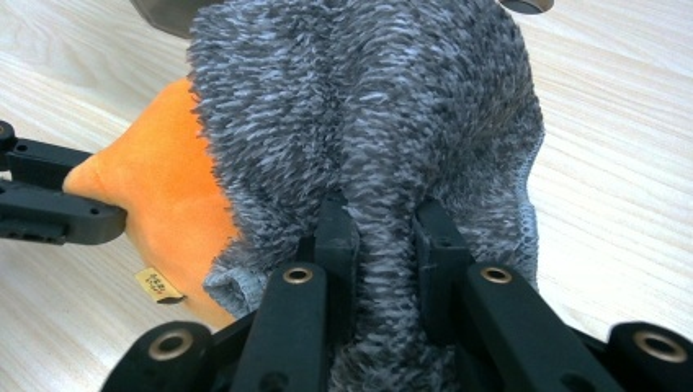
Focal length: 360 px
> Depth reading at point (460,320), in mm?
About 74 millimetres
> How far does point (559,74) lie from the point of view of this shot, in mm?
About 273 millimetres
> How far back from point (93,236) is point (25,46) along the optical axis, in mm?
About 168 millimetres
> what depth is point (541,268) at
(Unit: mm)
About 201 millimetres
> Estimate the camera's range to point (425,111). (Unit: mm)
About 84 millimetres
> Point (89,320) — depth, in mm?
About 191 millimetres
